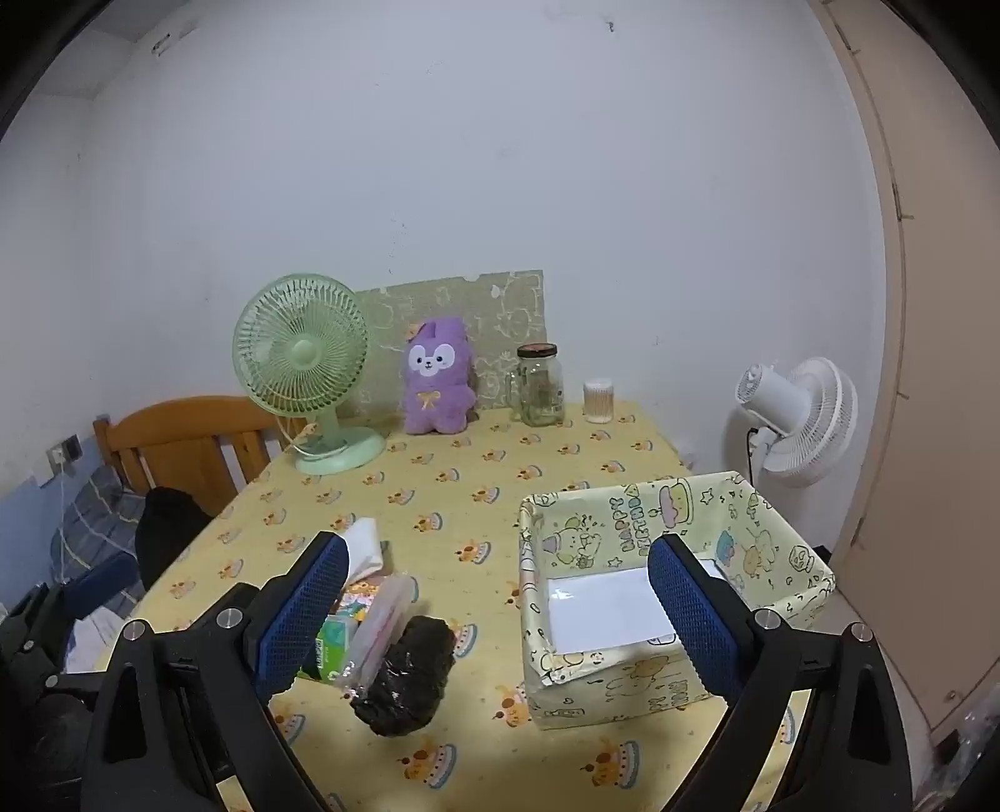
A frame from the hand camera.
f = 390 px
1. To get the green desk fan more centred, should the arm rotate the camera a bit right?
No
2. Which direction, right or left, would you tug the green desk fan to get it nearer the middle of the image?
Right
